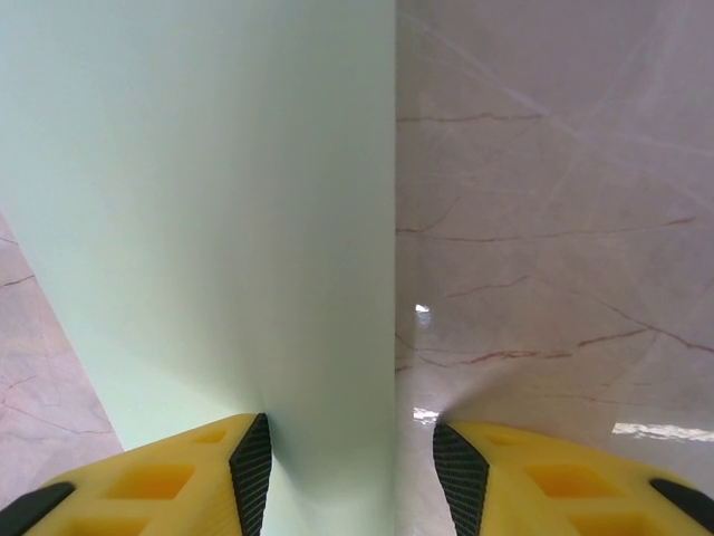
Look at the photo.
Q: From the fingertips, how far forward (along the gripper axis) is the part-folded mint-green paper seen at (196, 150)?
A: about 0.006 m
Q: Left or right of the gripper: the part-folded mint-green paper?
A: left
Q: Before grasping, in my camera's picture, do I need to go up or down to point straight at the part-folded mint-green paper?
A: up
